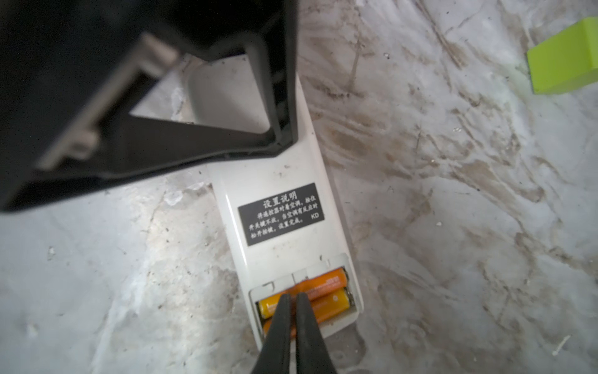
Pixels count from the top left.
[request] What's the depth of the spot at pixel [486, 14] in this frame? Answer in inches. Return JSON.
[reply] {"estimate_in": 5.9}
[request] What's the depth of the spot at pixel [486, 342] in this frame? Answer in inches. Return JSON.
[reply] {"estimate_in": 5.0}
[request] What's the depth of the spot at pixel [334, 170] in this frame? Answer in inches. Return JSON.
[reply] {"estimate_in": 4.8}
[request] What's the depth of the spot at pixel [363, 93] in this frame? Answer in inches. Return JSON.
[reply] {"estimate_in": 5.1}
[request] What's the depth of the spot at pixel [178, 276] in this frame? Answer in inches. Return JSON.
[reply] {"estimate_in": 4.1}
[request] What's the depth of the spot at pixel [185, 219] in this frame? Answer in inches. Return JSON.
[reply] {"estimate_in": 4.2}
